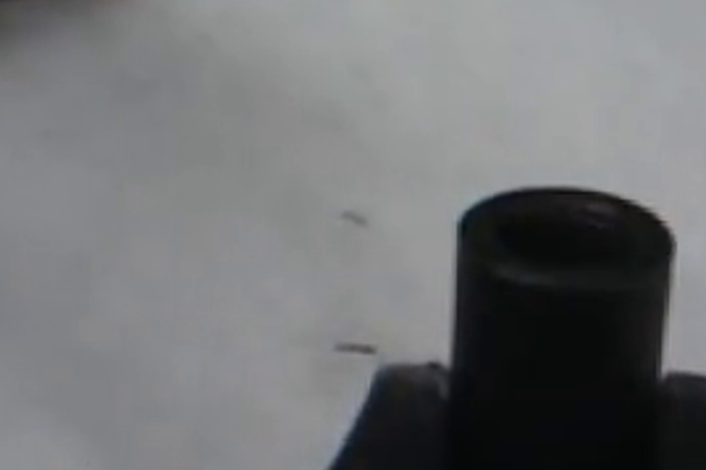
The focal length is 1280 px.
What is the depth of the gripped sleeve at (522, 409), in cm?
11.1
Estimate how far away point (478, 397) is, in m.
0.107
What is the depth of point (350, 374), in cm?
28.6
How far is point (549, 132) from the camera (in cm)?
30.1
